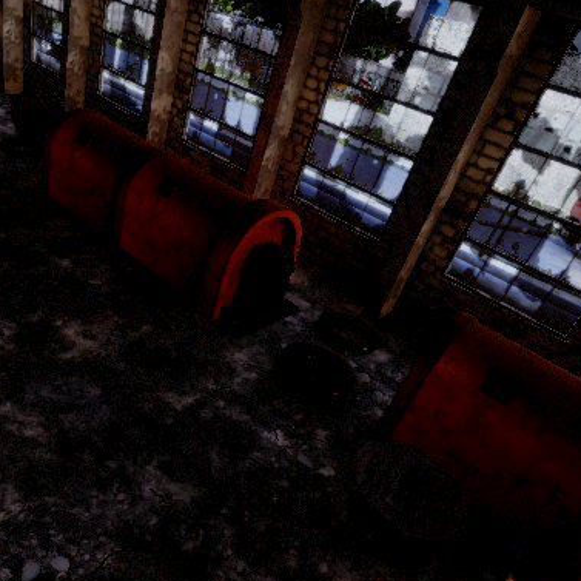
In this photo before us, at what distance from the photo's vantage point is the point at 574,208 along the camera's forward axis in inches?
984

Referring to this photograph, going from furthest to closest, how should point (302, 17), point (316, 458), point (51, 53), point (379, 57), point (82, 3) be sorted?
1. point (379, 57)
2. point (51, 53)
3. point (82, 3)
4. point (302, 17)
5. point (316, 458)

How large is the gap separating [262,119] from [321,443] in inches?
333

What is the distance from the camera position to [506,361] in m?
7.53

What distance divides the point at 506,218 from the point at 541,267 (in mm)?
6841

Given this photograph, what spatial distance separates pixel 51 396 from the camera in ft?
22.6

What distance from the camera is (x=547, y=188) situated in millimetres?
31976

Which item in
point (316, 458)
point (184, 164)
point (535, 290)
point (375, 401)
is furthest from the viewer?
point (535, 290)

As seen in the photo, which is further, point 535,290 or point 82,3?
point 82,3

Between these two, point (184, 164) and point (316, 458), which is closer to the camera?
point (316, 458)

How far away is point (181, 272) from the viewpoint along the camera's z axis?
10.2 metres

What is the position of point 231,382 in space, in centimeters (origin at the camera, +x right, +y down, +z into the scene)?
(-105, 163, 842)

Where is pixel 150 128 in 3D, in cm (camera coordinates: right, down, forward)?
(-441, -497, 1531)

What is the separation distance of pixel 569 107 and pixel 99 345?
31200 mm

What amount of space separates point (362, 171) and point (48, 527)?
2520cm

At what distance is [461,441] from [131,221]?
7802 mm

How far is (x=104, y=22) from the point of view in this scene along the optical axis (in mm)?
16501

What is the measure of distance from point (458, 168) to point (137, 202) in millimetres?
6757

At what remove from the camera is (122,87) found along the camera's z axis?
22.9 meters

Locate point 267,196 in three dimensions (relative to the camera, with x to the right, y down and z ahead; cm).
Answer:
(-73, -258, 1408)

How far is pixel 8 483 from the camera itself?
17.8 ft

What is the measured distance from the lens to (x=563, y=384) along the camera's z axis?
7.34 m

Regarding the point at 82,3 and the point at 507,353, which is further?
the point at 82,3
